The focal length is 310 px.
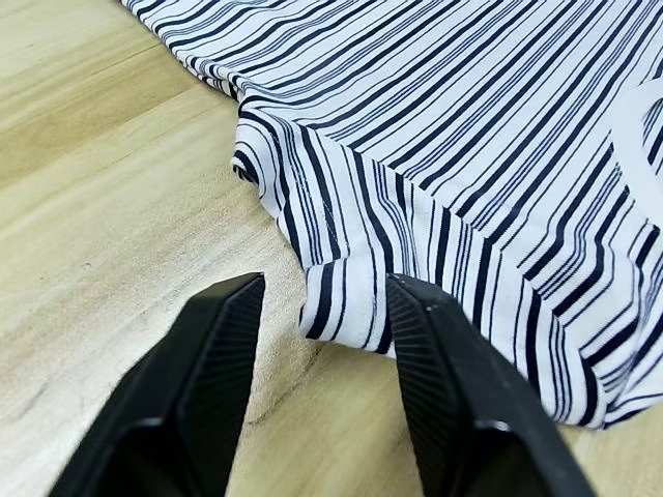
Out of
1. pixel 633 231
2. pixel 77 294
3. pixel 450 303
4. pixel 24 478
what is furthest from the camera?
pixel 633 231

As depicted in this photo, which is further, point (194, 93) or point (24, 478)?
point (194, 93)

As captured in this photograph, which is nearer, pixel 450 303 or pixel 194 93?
pixel 450 303

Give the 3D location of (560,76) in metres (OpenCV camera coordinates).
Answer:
(0.131, -0.110, 0.180)

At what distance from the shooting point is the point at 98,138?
0.14 metres

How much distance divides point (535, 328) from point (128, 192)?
17.2cm

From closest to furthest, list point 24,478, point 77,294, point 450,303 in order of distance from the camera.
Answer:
point 450,303 < point 24,478 < point 77,294

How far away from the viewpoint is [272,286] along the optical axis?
0.12 meters

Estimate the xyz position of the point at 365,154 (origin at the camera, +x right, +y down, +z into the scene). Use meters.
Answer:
(0.015, -0.052, 0.145)

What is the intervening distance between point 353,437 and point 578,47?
25.8 cm

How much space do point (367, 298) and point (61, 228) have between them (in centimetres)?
12.1

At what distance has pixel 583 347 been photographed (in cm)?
11.9

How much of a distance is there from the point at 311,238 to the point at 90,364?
87 millimetres

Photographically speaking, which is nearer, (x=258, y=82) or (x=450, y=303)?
(x=450, y=303)

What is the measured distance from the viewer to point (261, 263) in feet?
0.41

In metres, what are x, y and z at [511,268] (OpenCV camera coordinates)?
(0.074, 0.001, 0.130)

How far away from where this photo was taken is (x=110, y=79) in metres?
0.15

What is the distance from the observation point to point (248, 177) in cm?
12.6

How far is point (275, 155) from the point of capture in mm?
131

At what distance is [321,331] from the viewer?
107mm

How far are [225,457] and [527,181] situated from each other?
0.531 ft

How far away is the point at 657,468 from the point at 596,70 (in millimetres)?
209

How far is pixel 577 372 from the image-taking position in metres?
0.12
